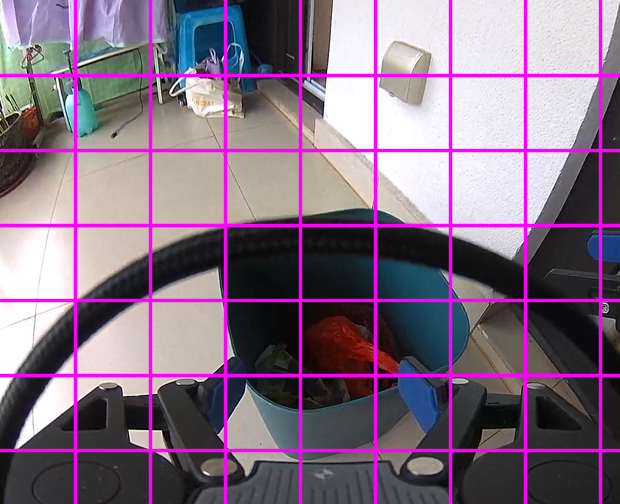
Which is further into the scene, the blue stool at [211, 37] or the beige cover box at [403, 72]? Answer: The blue stool is more distant.
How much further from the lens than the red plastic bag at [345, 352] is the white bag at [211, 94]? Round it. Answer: About 0.77 m.
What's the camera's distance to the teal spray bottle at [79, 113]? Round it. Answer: Around 1.14 m.
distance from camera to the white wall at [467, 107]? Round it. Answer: 0.50 m from the camera.
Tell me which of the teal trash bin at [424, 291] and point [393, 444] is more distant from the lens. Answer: Point [393, 444] sits farther back.
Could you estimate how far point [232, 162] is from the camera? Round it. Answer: It's roughly 1.00 m from the lens.
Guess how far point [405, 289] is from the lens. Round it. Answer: Close to 0.37 m.
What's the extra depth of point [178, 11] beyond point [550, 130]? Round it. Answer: Depth difference is 0.84 m.
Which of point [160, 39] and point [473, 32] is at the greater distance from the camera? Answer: Point [160, 39].
